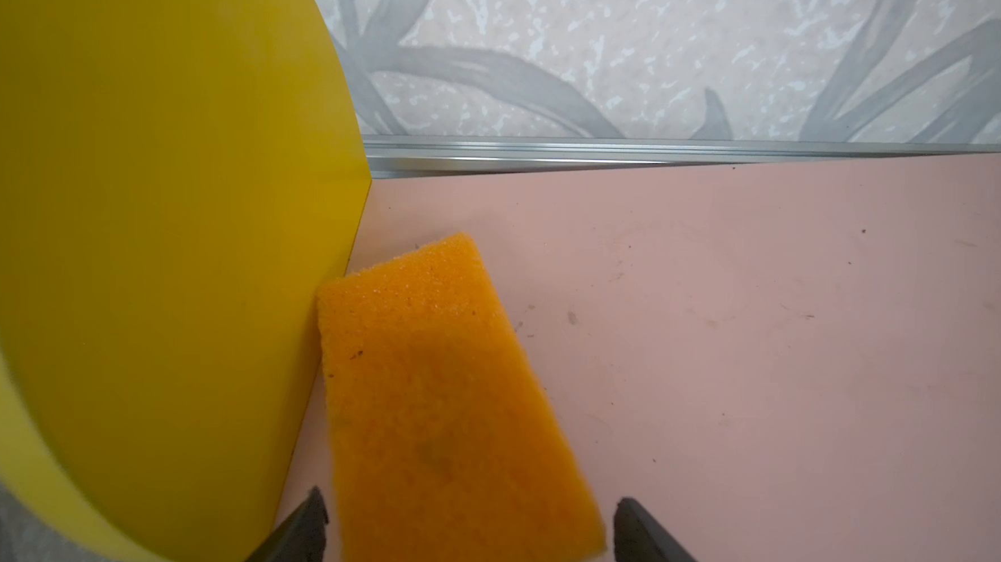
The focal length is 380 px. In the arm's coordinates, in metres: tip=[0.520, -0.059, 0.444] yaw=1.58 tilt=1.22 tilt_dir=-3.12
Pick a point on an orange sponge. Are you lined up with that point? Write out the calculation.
Orange sponge: at (469, 511)
Where the gripper would land, going straight down: (465, 524)
Error right in the picture ≈ 0.000 m
Error up in the picture ≈ 0.002 m
Picture right, in the arm's axes = (cos(yaw), sin(yaw)) = (cos(1.58), sin(1.58)) = (-0.009, 1.000)
Picture up, in the arm's axes = (-sin(yaw), cos(yaw)) = (-1.000, -0.009)
Move = error right × picture right + error up × picture up = 0.000 × (-0.009, 1.000) + 0.002 × (-1.000, -0.009) = (-0.002, 0.000) m
Target = tip + move = (0.520, -0.059) + (-0.002, 0.000) = (0.518, -0.059) m
Distance to move = √((-0.002)² + 0.000²) = 0.002 m
Lined up (within 0.02 m)? 0.002 < 0.02, so yes
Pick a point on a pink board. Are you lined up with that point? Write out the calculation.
Pink board: at (762, 321)
Where the gripper would land, going straight down: (465, 524)
Error right in the picture ≈ 0.125 m
Error up in the picture ≈ 0.075 m
Picture right, in the arm's axes = (cos(yaw), sin(yaw)) = (cos(1.58), sin(1.58)) = (-0.009, 1.000)
Picture up, in the arm's axes = (-sin(yaw), cos(yaw)) = (-1.000, -0.009)
Move = error right × picture right + error up × picture up = 0.125 × (-0.009, 1.000) + 0.075 × (-1.000, -0.009) = (-0.076, 0.124) m
Target = tip + move = (0.520, -0.059) + (-0.076, 0.124) = (0.444, 0.065) m
Distance to move = √((-0.076)² + 0.124²) = 0.145 m
Lined up (within 0.02 m)? 0.145 ≥ 0.02, so no
